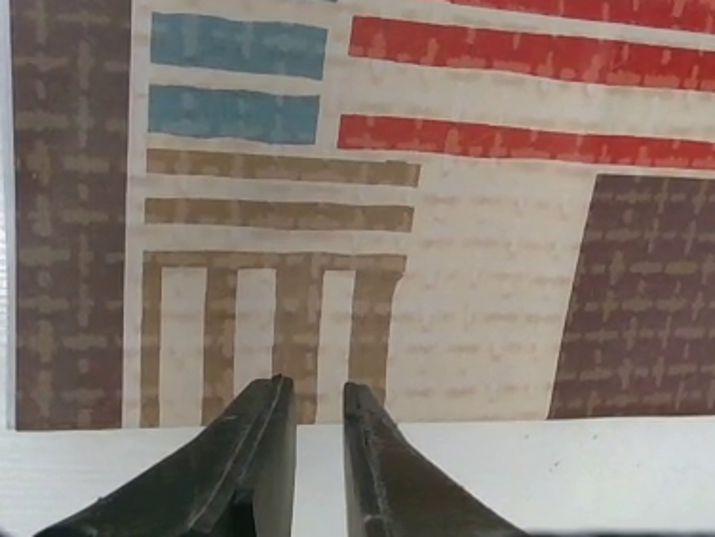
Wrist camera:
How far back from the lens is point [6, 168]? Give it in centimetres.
19.0 centimeters.
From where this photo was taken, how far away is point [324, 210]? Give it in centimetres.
21.7 centimeters.
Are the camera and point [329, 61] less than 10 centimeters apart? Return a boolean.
False
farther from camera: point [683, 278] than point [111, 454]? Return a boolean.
True
